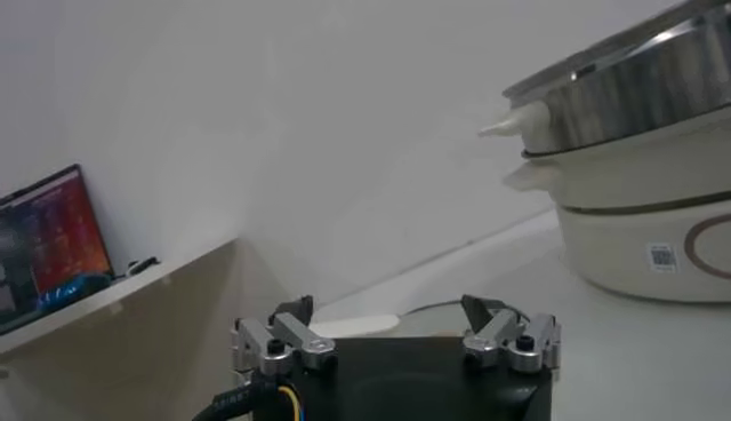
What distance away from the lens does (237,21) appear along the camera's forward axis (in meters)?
0.672

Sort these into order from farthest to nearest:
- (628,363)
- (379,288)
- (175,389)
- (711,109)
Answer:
(175,389)
(379,288)
(628,363)
(711,109)

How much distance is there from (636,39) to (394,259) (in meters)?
0.526

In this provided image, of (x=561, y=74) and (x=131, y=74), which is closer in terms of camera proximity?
(x=561, y=74)

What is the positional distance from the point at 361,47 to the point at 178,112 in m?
0.362

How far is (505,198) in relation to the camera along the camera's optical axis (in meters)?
0.692

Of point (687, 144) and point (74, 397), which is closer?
point (687, 144)

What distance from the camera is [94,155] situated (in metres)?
0.723

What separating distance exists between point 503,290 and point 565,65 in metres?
0.284

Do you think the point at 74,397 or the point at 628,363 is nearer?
the point at 628,363

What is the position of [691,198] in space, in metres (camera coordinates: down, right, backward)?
(-0.011, 0.234, -0.270)

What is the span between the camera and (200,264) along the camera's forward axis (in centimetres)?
73.7

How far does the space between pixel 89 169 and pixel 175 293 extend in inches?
11.54

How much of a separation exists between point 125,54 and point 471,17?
0.636 metres

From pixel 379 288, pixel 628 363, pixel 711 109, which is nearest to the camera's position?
pixel 711 109

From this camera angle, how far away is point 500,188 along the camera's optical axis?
27.17 inches

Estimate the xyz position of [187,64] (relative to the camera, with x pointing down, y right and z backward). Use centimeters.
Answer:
(-27.5, -33.5, -68.8)

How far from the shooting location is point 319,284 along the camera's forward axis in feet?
2.408

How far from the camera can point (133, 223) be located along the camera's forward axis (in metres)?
0.736

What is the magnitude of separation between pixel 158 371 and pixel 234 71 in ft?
2.039

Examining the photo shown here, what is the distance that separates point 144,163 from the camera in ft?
2.358

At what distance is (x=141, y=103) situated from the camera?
2.308ft

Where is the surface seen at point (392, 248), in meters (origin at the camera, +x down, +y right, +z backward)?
(0.066, 0.044, -0.717)
